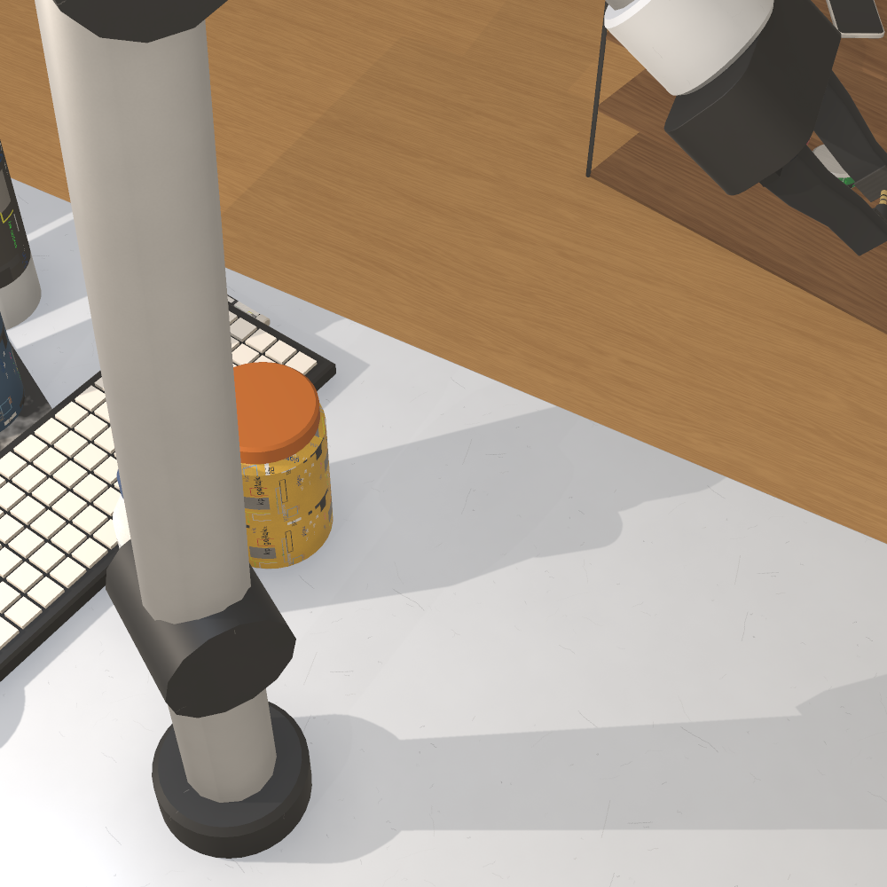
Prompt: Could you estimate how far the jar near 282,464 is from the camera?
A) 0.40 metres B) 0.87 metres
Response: B) 0.87 metres

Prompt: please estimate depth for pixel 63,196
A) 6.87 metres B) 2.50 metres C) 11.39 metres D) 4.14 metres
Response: B) 2.50 metres

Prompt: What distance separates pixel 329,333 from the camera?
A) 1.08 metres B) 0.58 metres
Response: A) 1.08 metres

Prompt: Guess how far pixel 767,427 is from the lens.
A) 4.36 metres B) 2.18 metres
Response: B) 2.18 metres

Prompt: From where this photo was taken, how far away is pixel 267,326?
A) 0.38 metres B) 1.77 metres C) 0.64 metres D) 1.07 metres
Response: D) 1.07 metres

